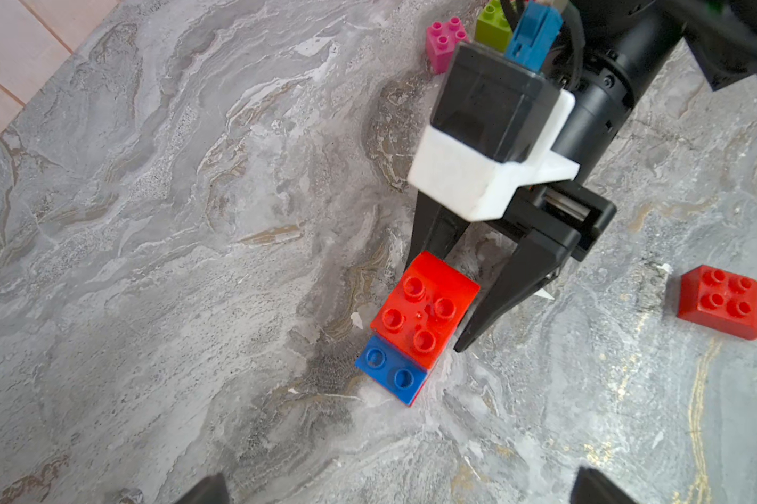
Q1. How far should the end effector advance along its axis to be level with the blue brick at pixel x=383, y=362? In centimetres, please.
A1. 7.9 cm.

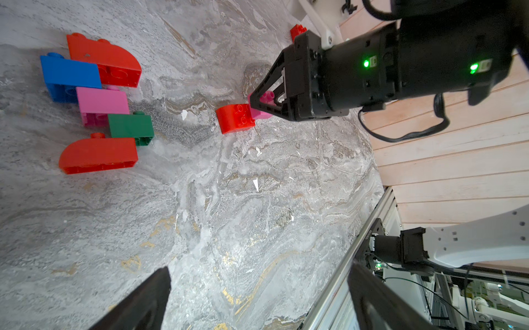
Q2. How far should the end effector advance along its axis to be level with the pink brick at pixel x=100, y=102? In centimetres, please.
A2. 9.3 cm.

